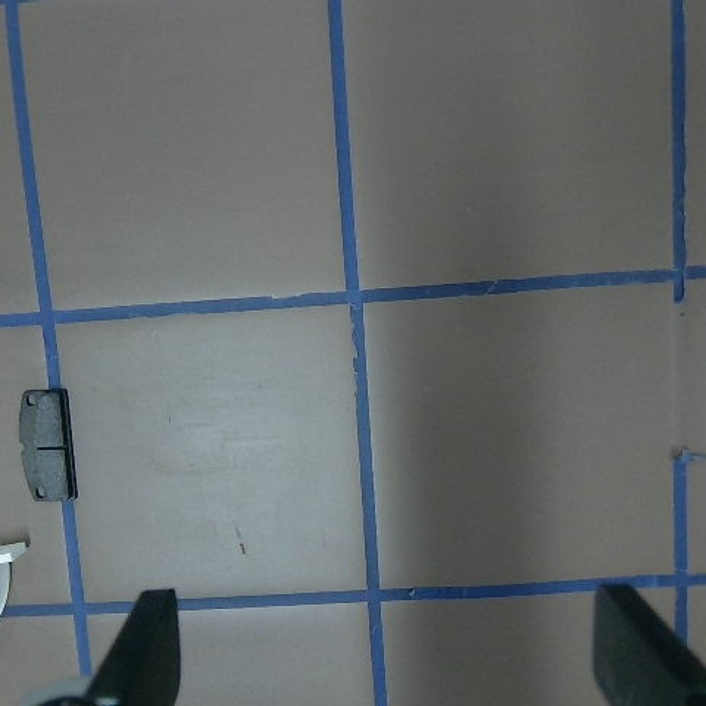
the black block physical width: 1.5 in
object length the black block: 3.5 in
